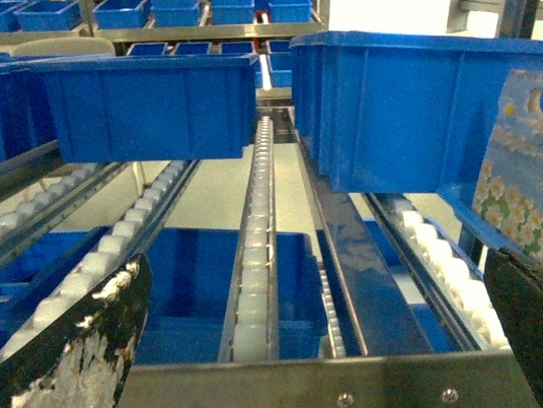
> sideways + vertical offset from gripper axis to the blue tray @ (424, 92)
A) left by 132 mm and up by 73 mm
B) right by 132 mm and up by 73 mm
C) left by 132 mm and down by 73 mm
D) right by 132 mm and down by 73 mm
D
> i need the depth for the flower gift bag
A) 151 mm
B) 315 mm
B
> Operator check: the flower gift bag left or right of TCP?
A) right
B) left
A
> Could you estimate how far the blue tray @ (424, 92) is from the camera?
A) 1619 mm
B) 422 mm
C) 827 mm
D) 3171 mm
B
